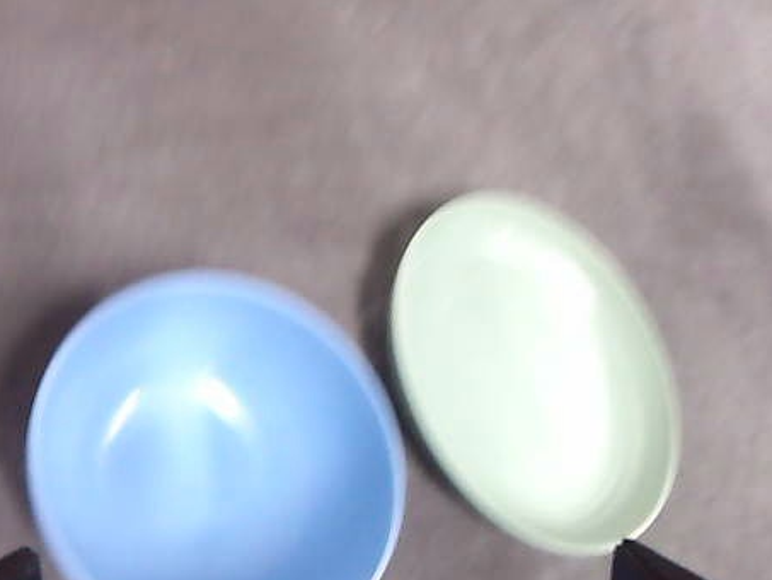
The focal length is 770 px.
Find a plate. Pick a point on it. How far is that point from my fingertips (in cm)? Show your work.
Where the fingertips would meet: at (336, 565), depth: about 12.3 cm
Plate: at (535, 371), depth: about 43.0 cm
Forward = object depth - fingertip depth = 43.0 - 12.3 = 30.7 cm
Right of the fingertips: about 11.3 cm
Down from the fingertips: about -3.4 cm
Total distance = sqrt(forward^2 + right^2 + down^2) = sqrt(30.7^2 + 11.3^2 + (-3.4)^2) = 32.9 cm
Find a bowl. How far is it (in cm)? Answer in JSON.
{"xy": [213, 464], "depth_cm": 31.3}
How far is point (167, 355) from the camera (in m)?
0.301
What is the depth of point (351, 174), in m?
0.415
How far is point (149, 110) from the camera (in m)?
0.361
